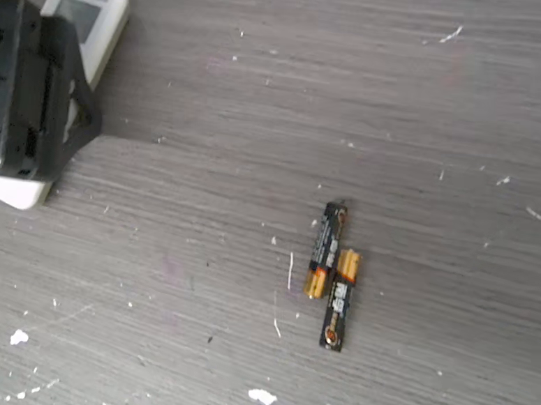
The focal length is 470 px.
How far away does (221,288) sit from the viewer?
23.8 centimetres

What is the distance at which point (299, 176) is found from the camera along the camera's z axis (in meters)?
0.245

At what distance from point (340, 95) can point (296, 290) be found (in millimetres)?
96

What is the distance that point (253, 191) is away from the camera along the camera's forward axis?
24.6 centimetres

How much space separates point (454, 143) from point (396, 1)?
0.254ft

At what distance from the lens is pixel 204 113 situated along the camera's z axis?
25.7 cm

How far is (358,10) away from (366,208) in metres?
0.101

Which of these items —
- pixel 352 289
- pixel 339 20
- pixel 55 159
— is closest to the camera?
pixel 55 159

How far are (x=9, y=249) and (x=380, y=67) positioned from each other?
0.226 metres

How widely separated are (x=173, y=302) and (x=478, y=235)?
148 mm

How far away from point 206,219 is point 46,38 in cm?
11.3

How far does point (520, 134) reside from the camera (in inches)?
9.34

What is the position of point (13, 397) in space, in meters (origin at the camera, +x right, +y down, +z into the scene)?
(-0.140, 0.099, 0.240)

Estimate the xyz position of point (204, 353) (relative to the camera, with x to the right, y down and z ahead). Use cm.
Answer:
(-3.4, 7.0, 23.3)

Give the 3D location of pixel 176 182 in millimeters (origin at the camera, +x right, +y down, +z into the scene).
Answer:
(-53, -10, 251)

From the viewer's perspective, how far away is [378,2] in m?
0.257

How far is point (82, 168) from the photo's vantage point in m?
0.259

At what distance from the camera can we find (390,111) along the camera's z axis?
246 mm

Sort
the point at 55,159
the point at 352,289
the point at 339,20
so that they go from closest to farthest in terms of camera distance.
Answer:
the point at 55,159, the point at 352,289, the point at 339,20

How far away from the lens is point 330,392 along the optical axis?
0.225 meters

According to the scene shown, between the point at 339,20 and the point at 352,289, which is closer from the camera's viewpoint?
the point at 352,289

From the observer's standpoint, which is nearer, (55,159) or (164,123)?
(55,159)

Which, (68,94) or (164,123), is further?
(164,123)
